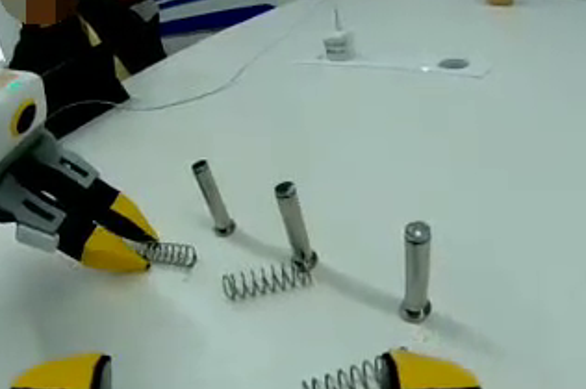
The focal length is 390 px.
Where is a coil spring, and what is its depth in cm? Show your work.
Position in the image: (264, 280)
Opposite edges: (223, 289), (308, 271)
Span in pixels = √((308 − 223)² + (289 − 271)²) = 87 px
True span ≈ 5.3 cm
Distance = focal length × true span ÷ span in pixels = 390 × 5.3 ÷ 87 = 23.8 cm
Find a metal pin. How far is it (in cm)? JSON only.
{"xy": [305, 258], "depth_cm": 23.0}
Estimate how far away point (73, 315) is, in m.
0.249
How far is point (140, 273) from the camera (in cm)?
27.3
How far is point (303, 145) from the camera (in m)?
0.363
